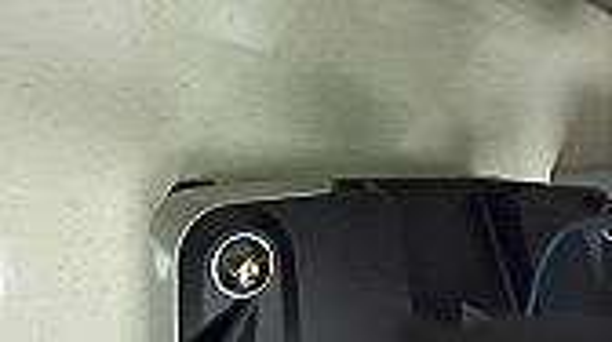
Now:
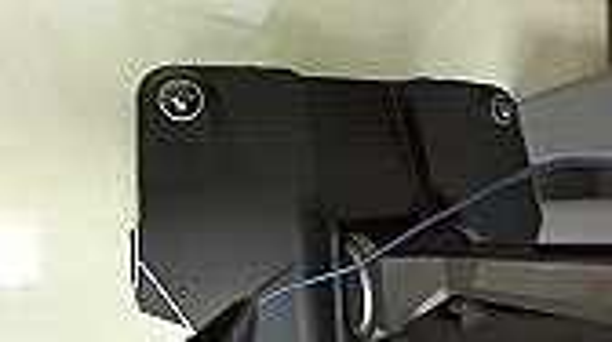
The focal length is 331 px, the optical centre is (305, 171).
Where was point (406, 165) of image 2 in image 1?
[507, 300]
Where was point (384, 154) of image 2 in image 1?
[482, 288]
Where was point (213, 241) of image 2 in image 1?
out of view
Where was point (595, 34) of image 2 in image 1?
out of view
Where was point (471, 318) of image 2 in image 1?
out of view
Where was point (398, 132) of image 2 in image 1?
[494, 253]
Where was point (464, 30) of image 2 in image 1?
[511, 86]
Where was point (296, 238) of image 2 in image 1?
out of view
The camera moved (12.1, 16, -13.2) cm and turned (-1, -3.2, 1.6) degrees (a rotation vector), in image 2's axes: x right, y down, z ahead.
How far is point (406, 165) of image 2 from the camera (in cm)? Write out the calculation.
Same point in image 1: (507, 300)
Lens distortion: small
Without the rotation = (507, 300) rotated by (1, 3.2, -1.6) degrees = (535, 292)
Shift in x = 535 - 406 = 129 px
Pixels from centre = 535 - 305 = 230 px
Depth = (focal length · move right - pixels from centre · move ahead) / shift = (331 · 12.1 - 230 · (-13.2)) / 129 = (4005.1 - (-3036)) / 129 = 7041.1 / 129 = 54.6 cm
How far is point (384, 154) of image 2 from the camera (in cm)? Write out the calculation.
Same point in image 1: (482, 288)
Lens distortion: small
Without the rotation = (482, 288) rotated by (1, 3.2, -1.6) degrees = (509, 280)
Shift in y = 280 - 154 = 126 px
Pixels from centre = 280 - 171 = 109 px
Depth = (focal length · move down - pixels from centre · move ahead) / shift = (331 · 16 - 109 · (-13.2)) / 126 = (5296 - (-1438.8)) / 126 = 6734.8 / 126 = 53.5 cm
